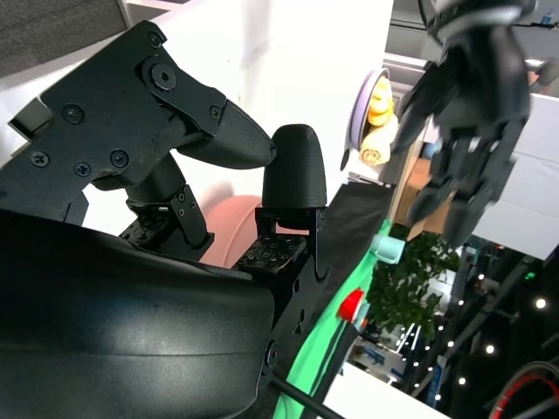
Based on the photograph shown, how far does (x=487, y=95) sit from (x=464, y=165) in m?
0.06

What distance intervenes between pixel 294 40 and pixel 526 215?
2168 millimetres

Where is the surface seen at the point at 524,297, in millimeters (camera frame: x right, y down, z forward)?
(3026, 1065, 4247)

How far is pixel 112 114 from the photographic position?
0.07m

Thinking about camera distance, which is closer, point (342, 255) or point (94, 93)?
point (94, 93)

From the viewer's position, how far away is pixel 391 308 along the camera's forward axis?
3.49 m

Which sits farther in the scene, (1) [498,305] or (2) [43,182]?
(1) [498,305]

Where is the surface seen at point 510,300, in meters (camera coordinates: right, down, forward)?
(2.992, 1.163, 4.458)

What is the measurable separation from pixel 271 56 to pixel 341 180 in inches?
20.00

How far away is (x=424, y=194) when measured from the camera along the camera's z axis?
0.30 metres

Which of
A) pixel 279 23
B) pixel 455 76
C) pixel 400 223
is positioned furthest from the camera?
pixel 400 223

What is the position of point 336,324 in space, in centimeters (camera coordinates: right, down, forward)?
(15.2, 31.1, 95.2)

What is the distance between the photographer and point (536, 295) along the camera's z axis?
416.3 centimetres

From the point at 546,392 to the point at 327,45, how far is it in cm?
483.0

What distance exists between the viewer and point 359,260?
0.97 m

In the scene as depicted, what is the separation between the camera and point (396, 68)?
159.5 centimetres

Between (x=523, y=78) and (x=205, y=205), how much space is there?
30.1cm

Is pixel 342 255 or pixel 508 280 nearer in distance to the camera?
pixel 342 255

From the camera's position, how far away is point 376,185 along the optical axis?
3.726 feet

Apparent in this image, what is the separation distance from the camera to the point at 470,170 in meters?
0.28

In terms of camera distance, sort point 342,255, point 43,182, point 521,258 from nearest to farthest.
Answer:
point 43,182 < point 342,255 < point 521,258

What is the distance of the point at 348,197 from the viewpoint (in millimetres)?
1102

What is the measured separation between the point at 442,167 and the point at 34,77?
0.29 m
